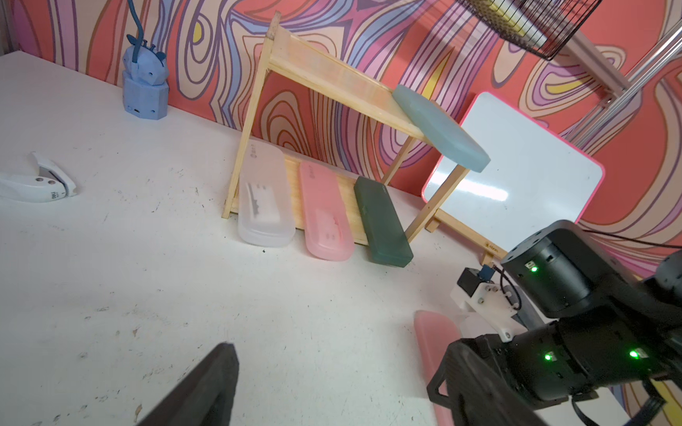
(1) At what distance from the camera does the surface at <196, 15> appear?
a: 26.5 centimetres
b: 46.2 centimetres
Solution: b: 46.2 centimetres
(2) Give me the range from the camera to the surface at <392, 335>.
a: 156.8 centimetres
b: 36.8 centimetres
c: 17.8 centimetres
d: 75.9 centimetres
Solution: b: 36.8 centimetres
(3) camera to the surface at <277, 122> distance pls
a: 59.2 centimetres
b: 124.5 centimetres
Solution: a: 59.2 centimetres
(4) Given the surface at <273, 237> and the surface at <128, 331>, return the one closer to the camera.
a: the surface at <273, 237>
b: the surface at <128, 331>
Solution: b: the surface at <128, 331>
